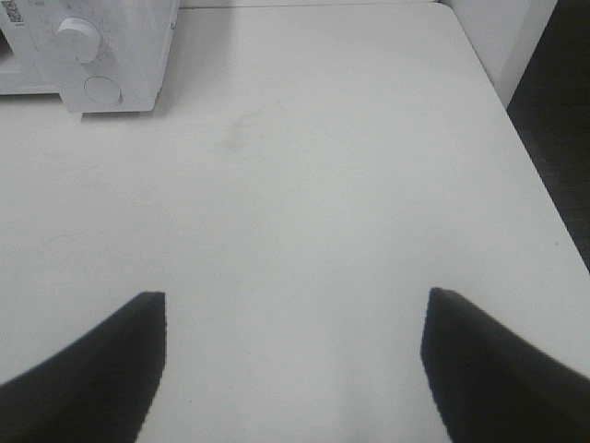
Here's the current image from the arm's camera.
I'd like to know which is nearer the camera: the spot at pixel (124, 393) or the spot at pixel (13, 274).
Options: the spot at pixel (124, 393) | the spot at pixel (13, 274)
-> the spot at pixel (124, 393)
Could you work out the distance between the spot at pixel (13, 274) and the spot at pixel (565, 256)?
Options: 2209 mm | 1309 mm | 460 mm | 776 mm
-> 460 mm
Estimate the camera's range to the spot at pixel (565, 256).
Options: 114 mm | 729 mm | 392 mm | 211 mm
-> 392 mm
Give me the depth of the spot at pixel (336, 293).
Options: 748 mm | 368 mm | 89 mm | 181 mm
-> 368 mm
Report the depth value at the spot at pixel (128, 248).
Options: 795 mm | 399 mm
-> 399 mm
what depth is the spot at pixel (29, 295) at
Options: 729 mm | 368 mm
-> 368 mm
